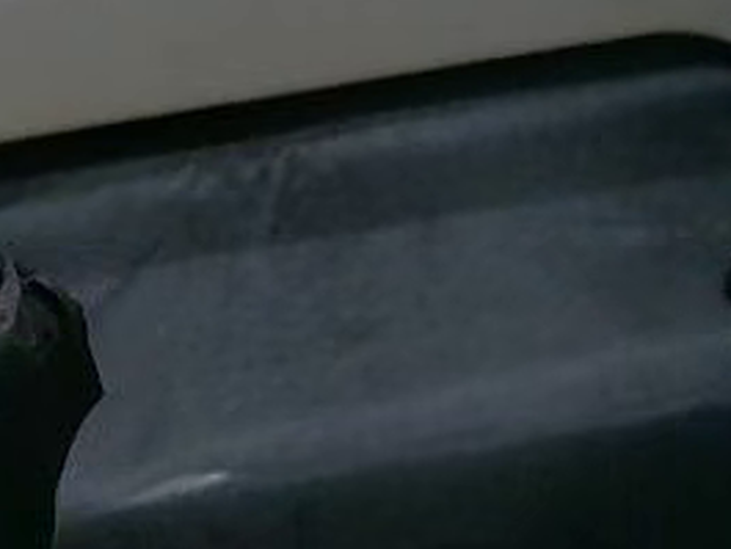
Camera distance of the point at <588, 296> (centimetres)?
17.1 centimetres from the camera.

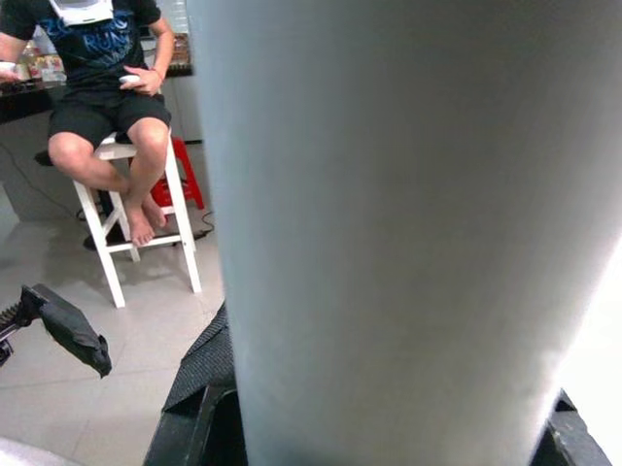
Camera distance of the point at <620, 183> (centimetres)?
4.4 centimetres from the camera.

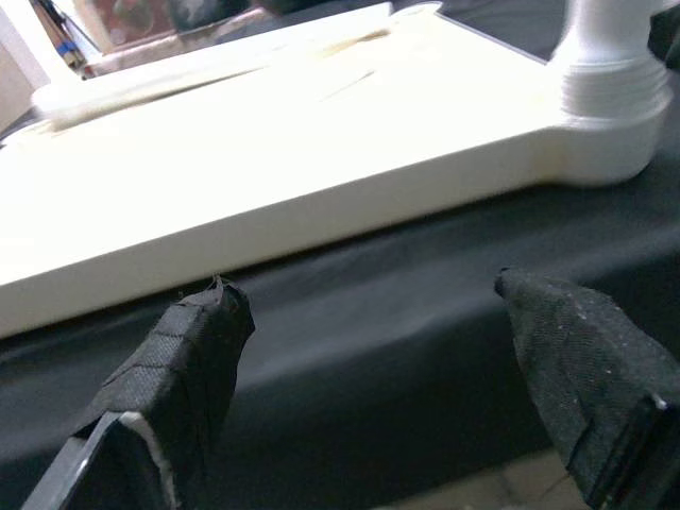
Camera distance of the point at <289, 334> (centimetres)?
16.6 centimetres from the camera.

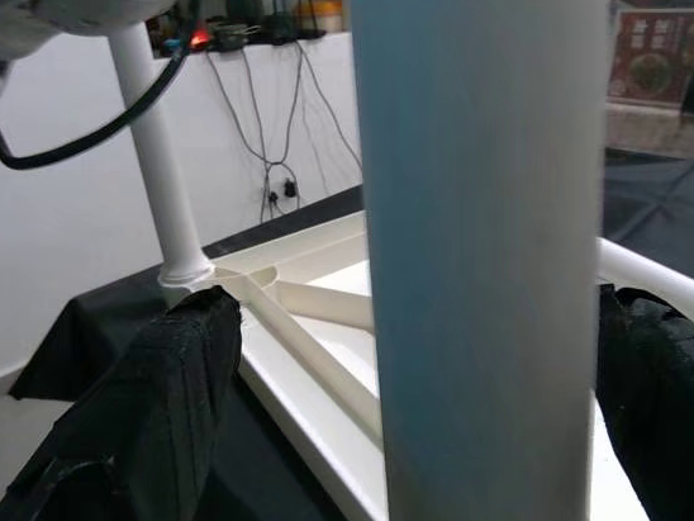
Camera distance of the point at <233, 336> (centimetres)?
9.8 centimetres from the camera.

